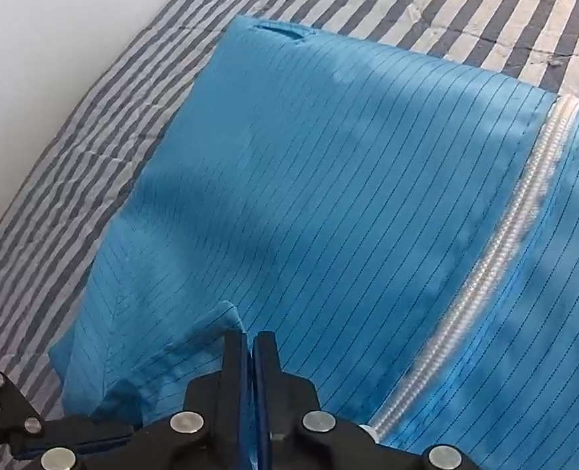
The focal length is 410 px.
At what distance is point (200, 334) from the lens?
0.497 feet

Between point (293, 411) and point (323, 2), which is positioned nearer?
point (293, 411)

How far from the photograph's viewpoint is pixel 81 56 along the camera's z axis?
16.38 inches

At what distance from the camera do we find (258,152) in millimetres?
174

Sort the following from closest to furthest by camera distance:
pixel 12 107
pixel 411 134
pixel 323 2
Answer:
pixel 411 134, pixel 323 2, pixel 12 107

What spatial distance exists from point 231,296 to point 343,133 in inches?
2.96

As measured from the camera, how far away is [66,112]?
43.2cm

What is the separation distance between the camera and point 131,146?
0.903 ft

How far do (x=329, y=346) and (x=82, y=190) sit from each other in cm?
23.3

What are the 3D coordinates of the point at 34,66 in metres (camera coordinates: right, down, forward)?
(-0.291, -0.198, 0.388)

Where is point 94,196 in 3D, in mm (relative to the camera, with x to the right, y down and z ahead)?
(-136, -27, 270)

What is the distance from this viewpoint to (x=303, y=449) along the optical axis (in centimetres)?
7.0

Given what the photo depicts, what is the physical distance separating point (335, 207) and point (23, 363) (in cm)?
23.7

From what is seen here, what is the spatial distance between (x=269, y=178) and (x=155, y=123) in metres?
0.15

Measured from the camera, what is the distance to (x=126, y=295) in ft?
0.61

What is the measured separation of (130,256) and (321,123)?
0.372ft

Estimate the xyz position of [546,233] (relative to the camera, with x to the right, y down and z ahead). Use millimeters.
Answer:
(75, -1, 104)

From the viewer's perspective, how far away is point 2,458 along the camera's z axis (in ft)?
0.70

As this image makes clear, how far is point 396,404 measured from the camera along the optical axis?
112mm

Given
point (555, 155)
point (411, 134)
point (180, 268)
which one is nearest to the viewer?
point (555, 155)

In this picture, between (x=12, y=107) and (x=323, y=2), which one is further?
(x=12, y=107)

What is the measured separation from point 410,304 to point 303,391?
1.95 inches

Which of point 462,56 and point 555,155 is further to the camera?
point 462,56
